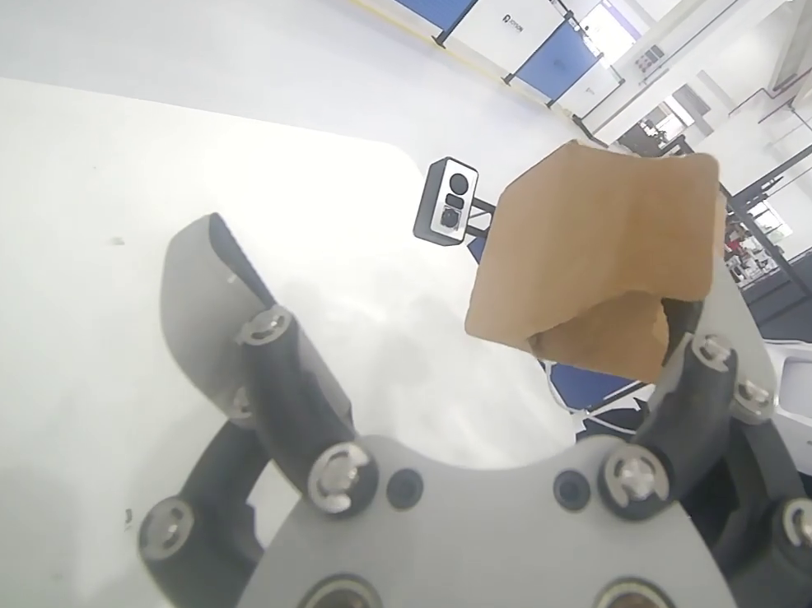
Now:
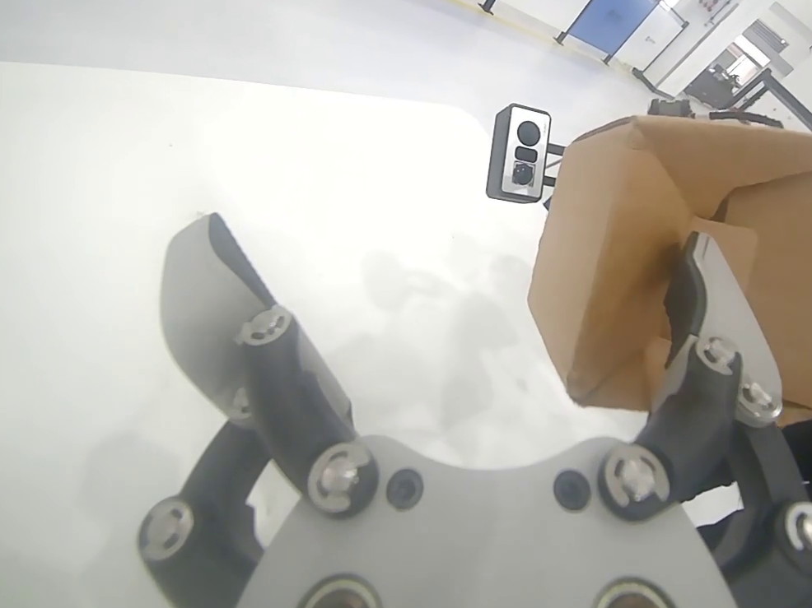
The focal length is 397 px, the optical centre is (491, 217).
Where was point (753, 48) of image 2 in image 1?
[680, 108]
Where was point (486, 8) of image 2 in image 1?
[439, 42]
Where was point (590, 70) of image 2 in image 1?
[534, 112]
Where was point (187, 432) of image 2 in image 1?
[89, 458]
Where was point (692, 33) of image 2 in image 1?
[627, 89]
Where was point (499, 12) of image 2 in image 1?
[451, 47]
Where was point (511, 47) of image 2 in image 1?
[460, 81]
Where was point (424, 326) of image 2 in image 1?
[338, 361]
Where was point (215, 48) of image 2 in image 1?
[150, 48]
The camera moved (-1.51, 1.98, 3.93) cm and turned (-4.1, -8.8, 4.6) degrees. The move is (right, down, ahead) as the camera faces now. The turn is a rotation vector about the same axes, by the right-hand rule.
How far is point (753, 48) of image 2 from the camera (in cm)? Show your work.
Match in image 1: (680, 108)
Lens distortion: too large to triangulate
Estimated depth ≈ 606.0 cm
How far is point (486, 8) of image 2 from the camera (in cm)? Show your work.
Match in image 1: (439, 42)
Lens distortion: small
With the camera's turn undone = (439, 42) rotated by (4.1, 8.8, -4.6) degrees = (484, 12)
Parallax in y = 12 - 8 = 4 px, too small to triangulate
Estimated depth ≈ 378.0 cm
